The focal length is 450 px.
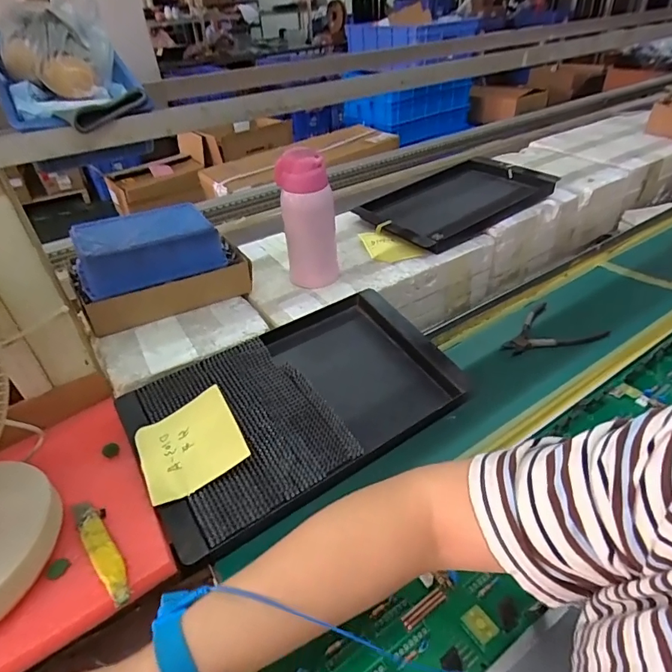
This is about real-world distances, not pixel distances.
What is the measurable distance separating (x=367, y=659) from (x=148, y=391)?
35.6 cm

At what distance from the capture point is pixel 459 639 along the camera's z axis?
14.50 inches

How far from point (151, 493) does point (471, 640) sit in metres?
0.313

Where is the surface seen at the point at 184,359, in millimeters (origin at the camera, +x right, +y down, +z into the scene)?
(-195, 30, 575)

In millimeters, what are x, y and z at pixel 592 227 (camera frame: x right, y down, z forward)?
(579, -244, 1013)

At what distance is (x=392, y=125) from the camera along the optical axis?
7.401ft

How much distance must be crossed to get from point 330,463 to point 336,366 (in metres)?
0.154

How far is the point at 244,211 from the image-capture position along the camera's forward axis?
121.4 cm

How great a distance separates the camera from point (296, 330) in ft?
2.059

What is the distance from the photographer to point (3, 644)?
1.155ft

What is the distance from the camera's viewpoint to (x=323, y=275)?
0.707m

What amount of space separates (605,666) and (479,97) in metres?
2.715

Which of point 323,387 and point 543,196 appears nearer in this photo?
point 323,387

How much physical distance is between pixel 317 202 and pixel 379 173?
821 millimetres

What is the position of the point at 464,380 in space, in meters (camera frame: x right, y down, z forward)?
(0.162, 0.055, 0.564)

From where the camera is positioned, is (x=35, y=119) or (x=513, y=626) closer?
(x=513, y=626)

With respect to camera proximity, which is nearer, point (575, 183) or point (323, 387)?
point (323, 387)

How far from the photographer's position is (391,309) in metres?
0.628

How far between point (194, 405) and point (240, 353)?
0.326ft

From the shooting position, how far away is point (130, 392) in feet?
1.762

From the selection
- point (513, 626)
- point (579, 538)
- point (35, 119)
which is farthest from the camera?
point (35, 119)

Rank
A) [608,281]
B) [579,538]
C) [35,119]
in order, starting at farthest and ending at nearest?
[608,281] > [35,119] > [579,538]

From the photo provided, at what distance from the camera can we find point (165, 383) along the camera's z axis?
0.536 meters
